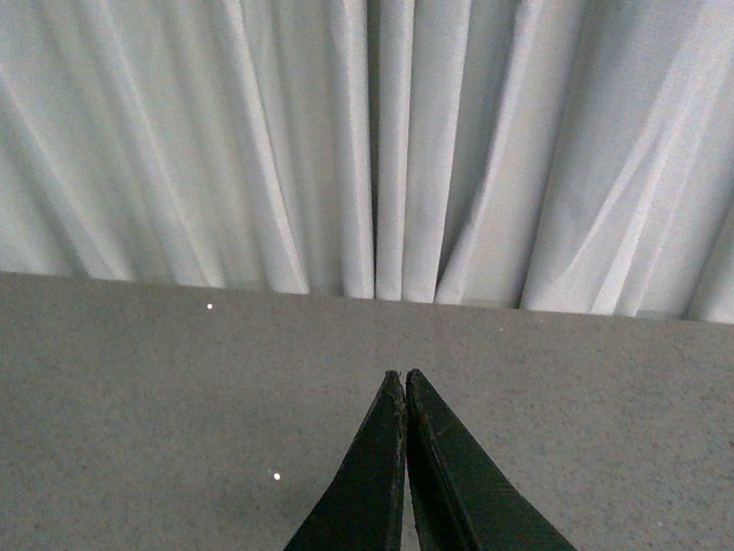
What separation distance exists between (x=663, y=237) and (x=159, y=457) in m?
0.53

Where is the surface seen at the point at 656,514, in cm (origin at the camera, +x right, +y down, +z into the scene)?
(21.1, 17.1, 33.1)

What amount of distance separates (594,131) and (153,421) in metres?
0.48

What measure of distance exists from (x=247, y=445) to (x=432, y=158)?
1.033 ft

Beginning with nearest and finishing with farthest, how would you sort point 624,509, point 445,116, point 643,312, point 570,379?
point 624,509, point 445,116, point 570,379, point 643,312

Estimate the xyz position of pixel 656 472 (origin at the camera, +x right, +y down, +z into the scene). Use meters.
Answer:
(0.229, 0.152, 0.358)

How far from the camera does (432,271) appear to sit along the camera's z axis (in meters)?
0.53

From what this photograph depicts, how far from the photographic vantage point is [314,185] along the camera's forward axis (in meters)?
0.52

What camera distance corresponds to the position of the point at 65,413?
43.6 cm

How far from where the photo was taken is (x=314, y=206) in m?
0.54

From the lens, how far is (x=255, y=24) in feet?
1.38

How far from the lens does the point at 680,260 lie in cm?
49.0

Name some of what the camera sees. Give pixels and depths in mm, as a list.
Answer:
- curtain (367, 138): 455 mm

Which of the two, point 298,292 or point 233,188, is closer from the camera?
point 233,188

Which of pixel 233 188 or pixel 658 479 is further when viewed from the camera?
pixel 233 188

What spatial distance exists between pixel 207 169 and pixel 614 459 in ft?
1.67

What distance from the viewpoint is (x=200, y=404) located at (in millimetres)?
441

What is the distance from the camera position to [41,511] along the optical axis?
13.92 inches
